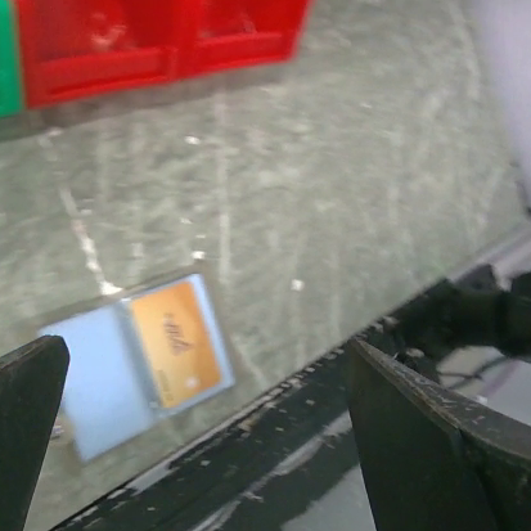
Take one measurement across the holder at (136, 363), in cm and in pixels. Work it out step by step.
True size ≈ 9.6 cm
Opposite edges: (115, 300), (161, 418)
Size in the image = sqrt((161 - 115)^2 + (418 - 300)^2) = 127 px
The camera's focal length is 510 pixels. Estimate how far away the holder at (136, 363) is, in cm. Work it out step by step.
Distance = focal length * true size / size in the image = 510 * 9.6 / 127 = 38.6 cm
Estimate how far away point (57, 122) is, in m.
0.358
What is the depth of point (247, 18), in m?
0.450
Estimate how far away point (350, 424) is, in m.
0.483
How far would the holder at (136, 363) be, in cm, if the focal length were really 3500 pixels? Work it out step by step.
Distance = focal length * true size / size in the image = 3500 * 9.6 / 127 = 264.6 cm
